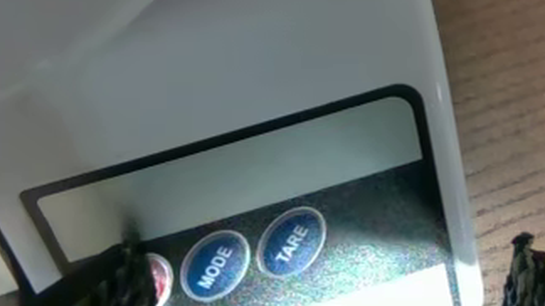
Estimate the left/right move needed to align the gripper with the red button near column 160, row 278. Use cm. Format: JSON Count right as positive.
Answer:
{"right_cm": -3}
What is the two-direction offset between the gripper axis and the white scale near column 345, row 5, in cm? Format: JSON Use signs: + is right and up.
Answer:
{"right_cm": 0, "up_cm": 5}
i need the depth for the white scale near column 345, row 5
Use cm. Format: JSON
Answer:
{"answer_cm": 9}
